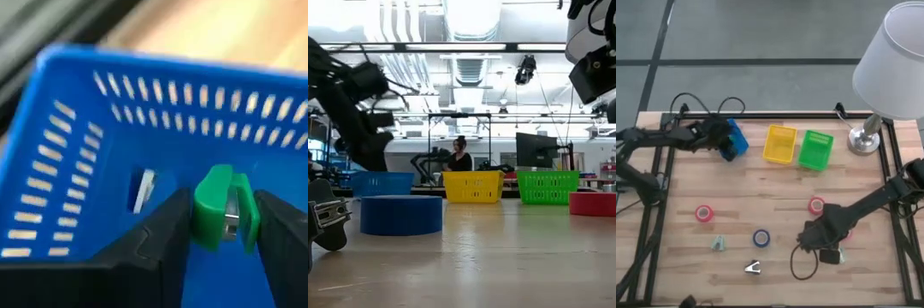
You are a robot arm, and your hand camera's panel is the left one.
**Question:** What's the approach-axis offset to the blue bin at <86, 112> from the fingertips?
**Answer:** 0.059 m

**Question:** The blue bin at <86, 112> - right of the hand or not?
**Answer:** No

